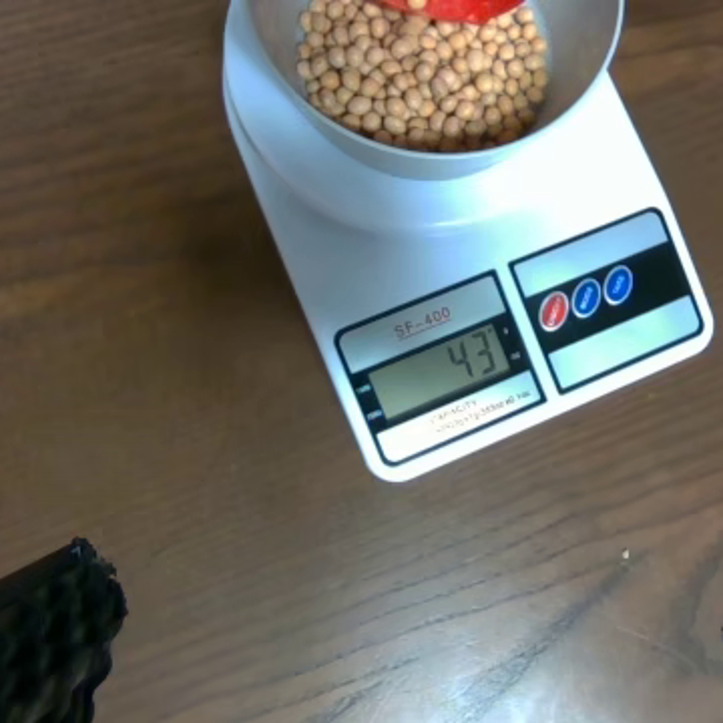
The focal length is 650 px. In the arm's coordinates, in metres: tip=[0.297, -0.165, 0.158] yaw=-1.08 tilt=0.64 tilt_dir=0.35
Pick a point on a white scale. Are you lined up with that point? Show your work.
White scale: at (489, 322)
Where the gripper would land, going straight down: (384, 519)
Gap right in the picture ≈ 0.038 m
Gap up in the picture ≈ 0.076 m
Picture right, in the arm's axes = (cos(yaw), sin(yaw)) = (cos(-1.08), sin(-1.08)) = (0.471, -0.882)
Picture up, in the arm's axes = (-sin(yaw), cos(yaw)) = (0.882, 0.471)
Move = gap right × picture right + gap up × picture up = 0.038 × (0.471, -0.882) + 0.076 × (0.882, 0.471) = (0.085, 0.002) m
New position = tip + move = (0.297, -0.165) + (0.085, 0.002) = (0.382, -0.163) m
Distance to move = √(0.085² + 0.002²) = 0.085 m
Lined up (within 0.02 m)? 0.085 ≥ 0.02, so no
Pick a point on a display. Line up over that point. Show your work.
Display: at (460, 362)
Where the gripper would land, going straight down: (384, 519)
Gap right in the picture ≈ 0.028 m
Gap up in the picture ≈ 0.060 m
Picture right, in the arm's axes = (cos(yaw), sin(yaw)) = (cos(-1.08), sin(-1.08)) = (0.471, -0.882)
Picture up, in the arm's axes = (-sin(yaw), cos(yaw)) = (0.882, 0.471)
Move = gap right × picture right + gap up × picture up = 0.028 × (0.471, -0.882) + 0.060 × (0.882, 0.471) = (0.066, 0.004) m
New position = tip + move = (0.297, -0.165) + (0.066, 0.004) = (0.363, -0.161) m
Distance to move = √(0.066² + 0.004²) = 0.066 m
Lined up to begin with (within 0.02 m)? 0.066 ≥ 0.02, so no
